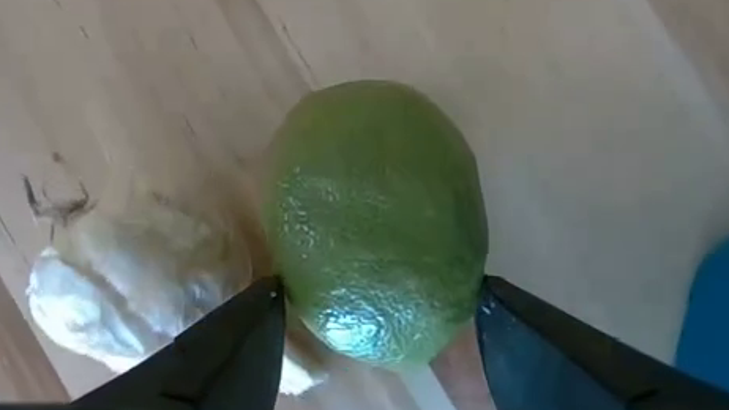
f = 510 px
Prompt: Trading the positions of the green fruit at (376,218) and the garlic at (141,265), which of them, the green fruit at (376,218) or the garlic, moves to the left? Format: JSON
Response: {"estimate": "the green fruit"}

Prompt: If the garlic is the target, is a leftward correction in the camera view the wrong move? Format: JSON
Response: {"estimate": "no"}

